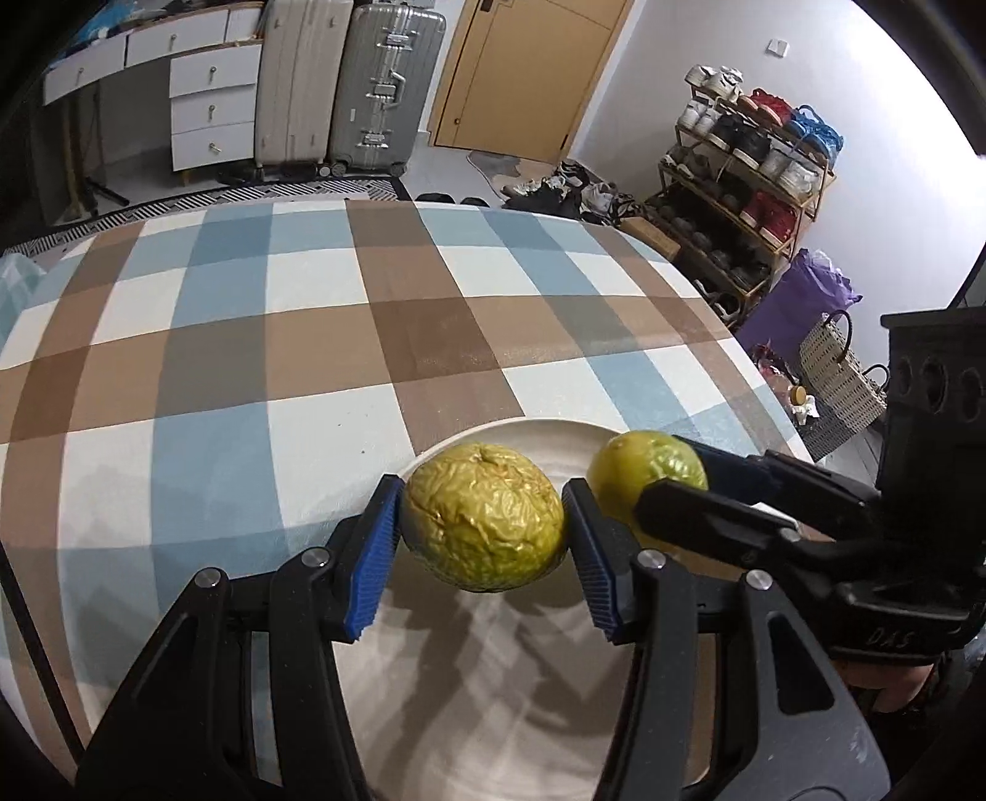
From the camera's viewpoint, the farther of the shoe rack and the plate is the shoe rack.
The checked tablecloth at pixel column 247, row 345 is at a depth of 17.2 cm.
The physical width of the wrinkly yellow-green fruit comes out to 4.6 cm.
